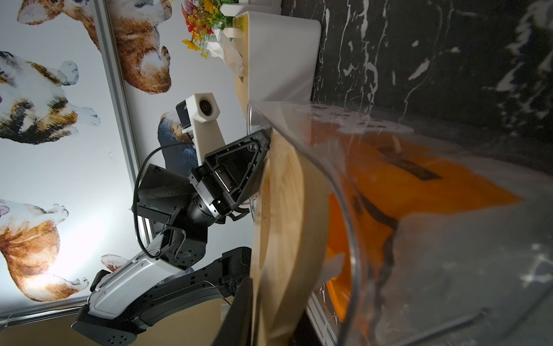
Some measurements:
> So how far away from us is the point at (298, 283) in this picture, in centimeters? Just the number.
6.3
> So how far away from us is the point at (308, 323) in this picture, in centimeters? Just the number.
6.5
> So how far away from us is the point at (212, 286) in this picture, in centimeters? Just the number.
40.2
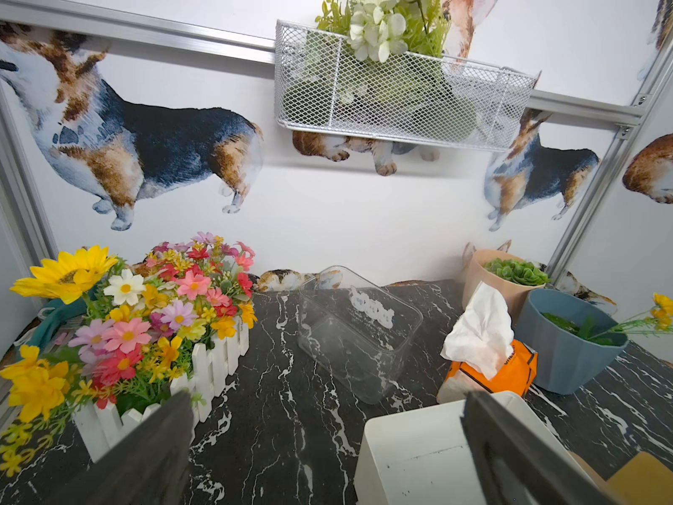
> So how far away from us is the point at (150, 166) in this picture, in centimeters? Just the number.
47.2
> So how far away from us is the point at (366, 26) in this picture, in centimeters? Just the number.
32.8
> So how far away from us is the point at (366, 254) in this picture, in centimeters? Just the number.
67.2
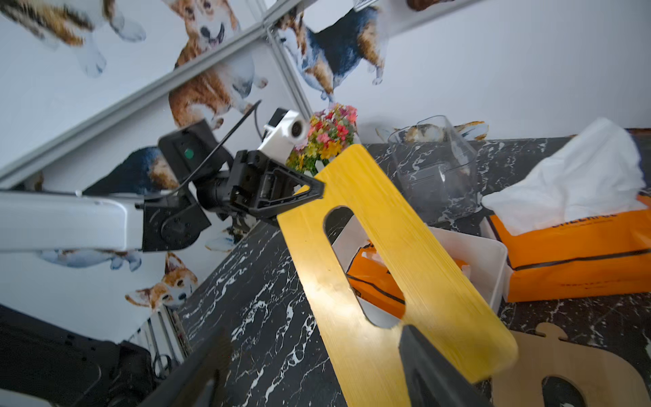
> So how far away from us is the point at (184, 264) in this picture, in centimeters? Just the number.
66.9
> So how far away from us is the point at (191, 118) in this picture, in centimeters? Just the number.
62.9
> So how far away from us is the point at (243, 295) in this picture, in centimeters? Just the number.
52.6
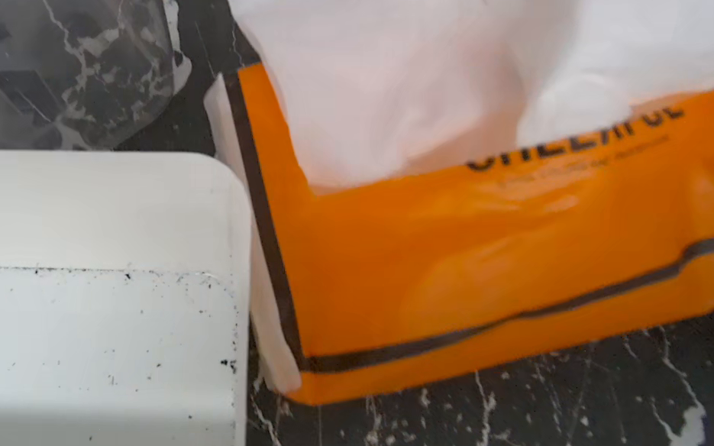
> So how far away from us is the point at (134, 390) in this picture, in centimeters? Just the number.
17.3
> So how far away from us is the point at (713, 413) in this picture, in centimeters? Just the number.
21.9
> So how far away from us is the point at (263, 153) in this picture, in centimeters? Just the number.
14.5
